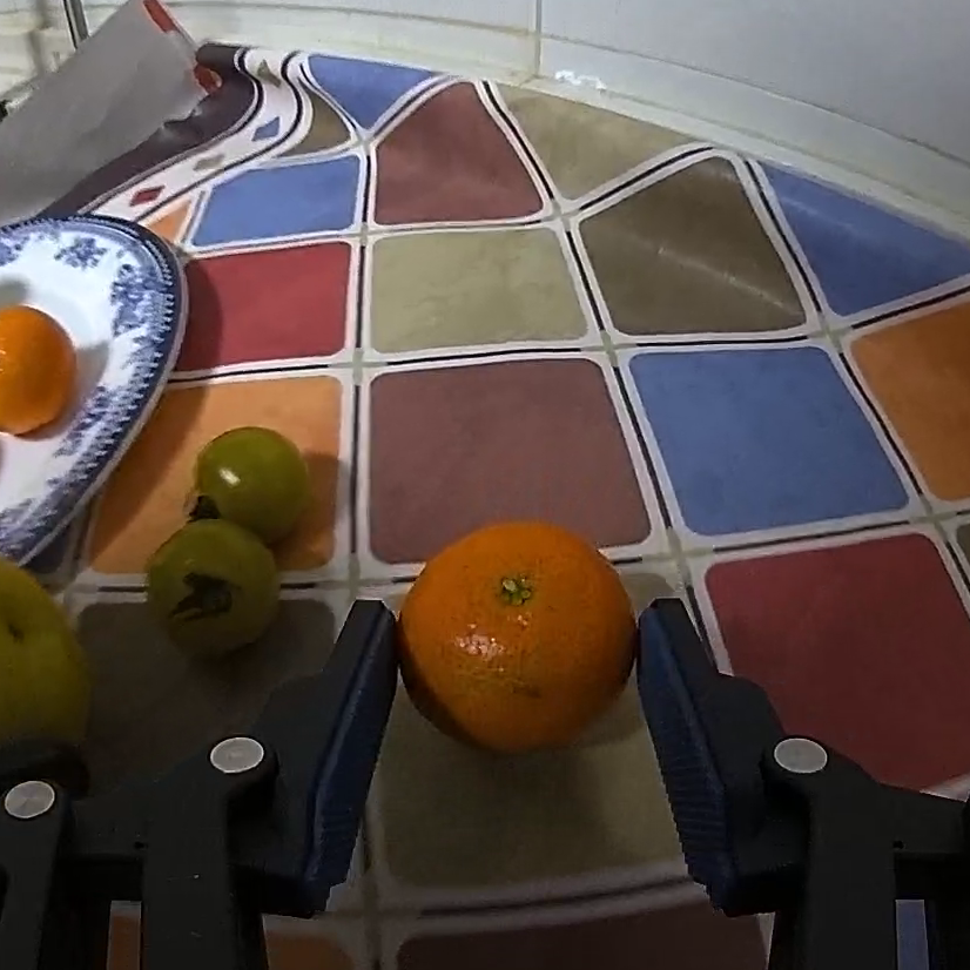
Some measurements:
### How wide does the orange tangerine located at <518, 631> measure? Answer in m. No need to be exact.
It's about 0.04 metres across.

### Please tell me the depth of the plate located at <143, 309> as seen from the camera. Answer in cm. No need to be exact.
It's roughly 22 centimetres from the lens.

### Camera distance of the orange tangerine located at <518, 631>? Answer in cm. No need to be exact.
That's 11 centimetres.

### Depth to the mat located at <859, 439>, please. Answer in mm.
The depth is 197 millimetres.

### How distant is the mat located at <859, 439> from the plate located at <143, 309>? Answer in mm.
My estimate is 232 millimetres.

